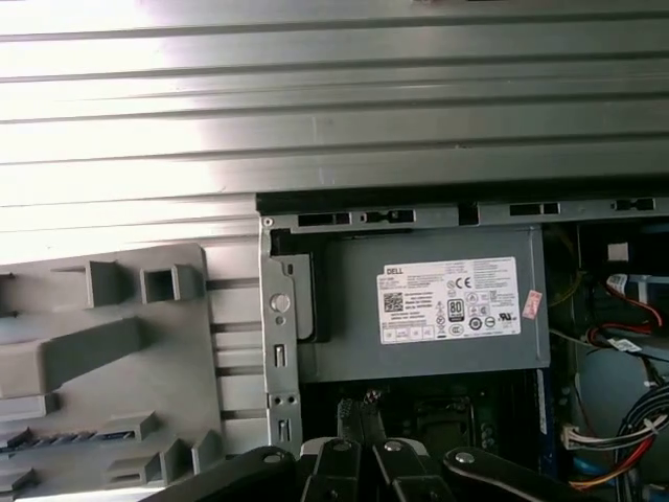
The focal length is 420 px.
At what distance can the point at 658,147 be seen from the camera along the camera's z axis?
38.6 centimetres

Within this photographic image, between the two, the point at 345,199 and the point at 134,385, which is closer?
the point at 345,199

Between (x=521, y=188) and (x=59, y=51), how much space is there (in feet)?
1.373

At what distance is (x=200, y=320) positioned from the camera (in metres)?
0.370

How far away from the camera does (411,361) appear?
224 millimetres

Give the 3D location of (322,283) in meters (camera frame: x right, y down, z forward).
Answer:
(-0.005, 0.014, 0.215)

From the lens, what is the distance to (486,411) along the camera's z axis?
363mm

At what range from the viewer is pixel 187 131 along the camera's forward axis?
14.95 inches

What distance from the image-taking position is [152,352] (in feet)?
1.204

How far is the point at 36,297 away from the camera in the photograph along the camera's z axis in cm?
36.5

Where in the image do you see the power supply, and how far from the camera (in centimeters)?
(345, 357), 22.2 centimeters

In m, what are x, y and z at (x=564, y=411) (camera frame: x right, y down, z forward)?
(0.203, 0.135, 0.359)

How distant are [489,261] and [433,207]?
0.148 ft

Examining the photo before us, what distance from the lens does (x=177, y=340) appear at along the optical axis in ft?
1.208

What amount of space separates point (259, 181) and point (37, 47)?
0.794 feet

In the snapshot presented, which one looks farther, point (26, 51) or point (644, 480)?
point (26, 51)

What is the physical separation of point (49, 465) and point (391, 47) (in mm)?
488
